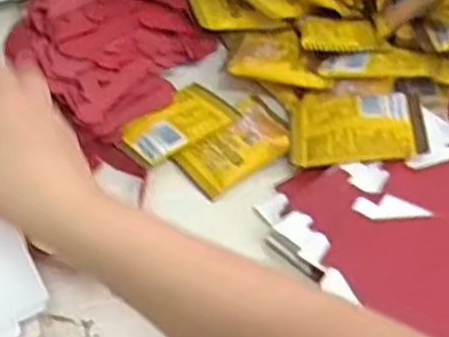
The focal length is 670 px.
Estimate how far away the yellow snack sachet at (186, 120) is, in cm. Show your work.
Edge pixels: (126, 153), (221, 99)
Real size ≈ 8.6 cm
Size in pixels = sqrt((221 - 126)^2 + (153 - 99)^2) = 109 px
Depth = focal length * real size / size in pixels = 670 * 8.6 / 109 = 52.9 cm
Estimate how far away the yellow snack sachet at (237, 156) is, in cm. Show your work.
Edge pixels: (193, 183), (279, 122)
Real size ≈ 8.1 cm
Size in pixels = sqrt((279 - 193)^2 + (183 - 122)^2) = 105 px
Depth = focal length * real size / size in pixels = 670 * 8.1 / 105 = 51.7 cm
